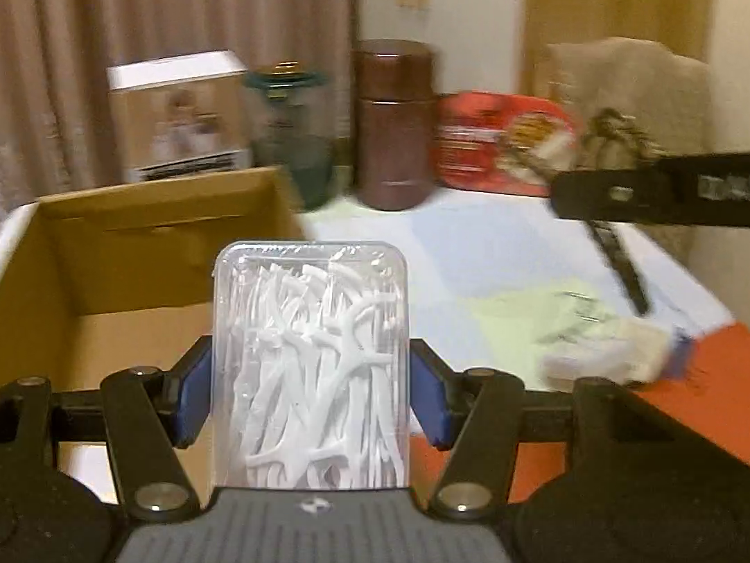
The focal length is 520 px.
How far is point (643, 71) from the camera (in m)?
0.712
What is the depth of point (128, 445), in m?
0.072
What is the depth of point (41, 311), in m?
0.367
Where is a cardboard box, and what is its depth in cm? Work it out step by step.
Location: (179, 121)
Opposite edges: (114, 125), (242, 108)
Size in pixels = sqrt((242 - 114)^2 + (125 - 108)^2) = 129 px
True size: about 13.8 cm
Depth = focal length * true size / size in pixels = 520 * 13.8 / 129 = 55.6 cm
